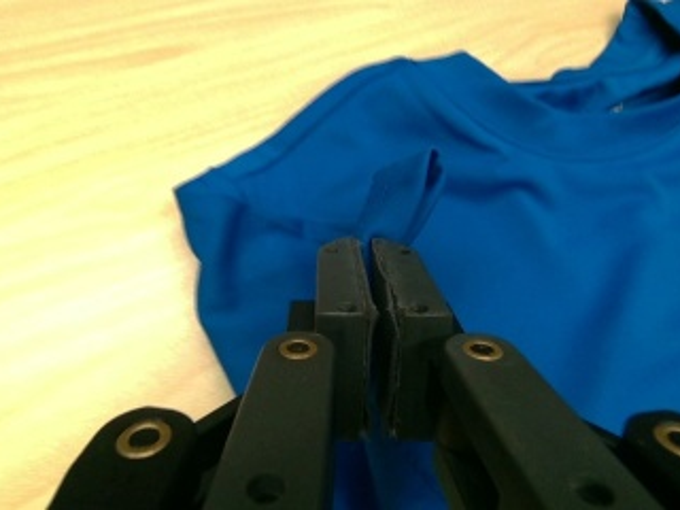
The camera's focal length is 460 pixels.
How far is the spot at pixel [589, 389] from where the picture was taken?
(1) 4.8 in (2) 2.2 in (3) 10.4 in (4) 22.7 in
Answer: (1) 4.8 in
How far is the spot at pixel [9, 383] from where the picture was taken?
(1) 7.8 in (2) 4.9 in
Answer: (2) 4.9 in
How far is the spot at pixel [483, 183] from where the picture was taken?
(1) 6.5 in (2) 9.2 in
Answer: (1) 6.5 in
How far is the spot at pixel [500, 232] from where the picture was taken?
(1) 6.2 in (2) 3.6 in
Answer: (1) 6.2 in
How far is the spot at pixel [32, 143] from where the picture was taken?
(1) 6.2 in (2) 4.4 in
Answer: (1) 6.2 in
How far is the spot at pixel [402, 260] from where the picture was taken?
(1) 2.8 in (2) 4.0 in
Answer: (2) 4.0 in
